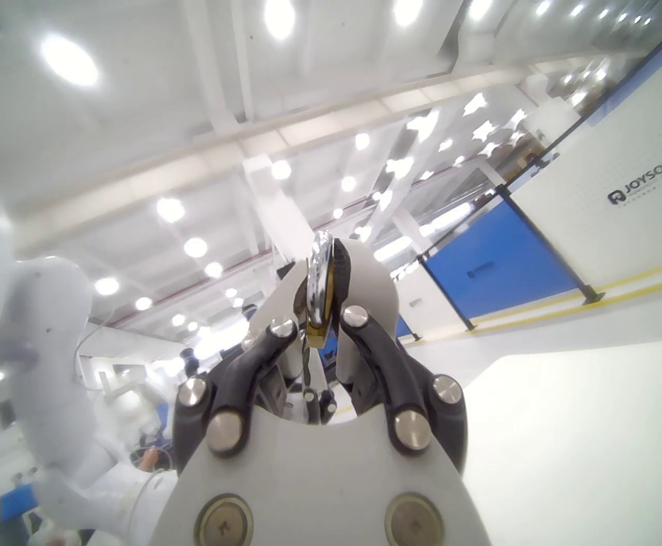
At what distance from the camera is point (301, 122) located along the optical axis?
160.06 inches

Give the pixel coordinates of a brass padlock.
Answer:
(317,303)

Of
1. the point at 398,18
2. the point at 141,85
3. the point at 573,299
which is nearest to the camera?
the point at 573,299

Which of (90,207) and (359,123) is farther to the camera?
(359,123)

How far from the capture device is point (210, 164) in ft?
11.996

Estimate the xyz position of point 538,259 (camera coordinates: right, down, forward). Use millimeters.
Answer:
(1899, -54, 2148)

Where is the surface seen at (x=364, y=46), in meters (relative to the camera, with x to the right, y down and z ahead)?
(0.613, -3.512, 3.803)

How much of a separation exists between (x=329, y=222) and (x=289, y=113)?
106.91 inches

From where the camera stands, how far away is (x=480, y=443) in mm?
403

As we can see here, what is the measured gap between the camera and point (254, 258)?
5920 millimetres

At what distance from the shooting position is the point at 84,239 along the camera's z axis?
11.916ft

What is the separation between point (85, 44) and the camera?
2.397 metres

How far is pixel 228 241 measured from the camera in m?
5.382

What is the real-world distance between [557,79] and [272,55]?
6563mm

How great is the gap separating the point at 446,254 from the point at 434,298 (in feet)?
2.676

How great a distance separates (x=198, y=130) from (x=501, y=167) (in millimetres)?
7735

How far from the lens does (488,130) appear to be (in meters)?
6.199

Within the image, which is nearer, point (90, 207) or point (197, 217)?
point (90, 207)
